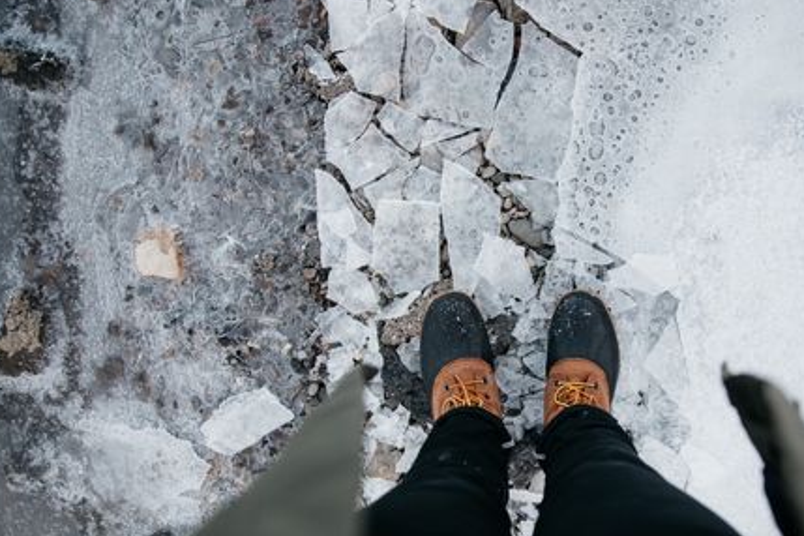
The estimated distance from the broken ice shard at <535, 109> to the boot with orange laces at <580, 357> is 0.41m.
The distance between the camera and the rock at <23, 64> comes out to 1.33m.
In the real scene, the rock at <23, 64> and pixel <452, 387> are separated by 0.89m, point to point.
Pixel <699, 119> and pixel <36, 195> sit about 1.11m from each other.
From the lens, pixel <36, 195> is about 1.35m away.
The camera sees pixel <699, 119> at a depth of 1.29m.
The broken ice shard at <535, 109> sits 1.31m from the camera.
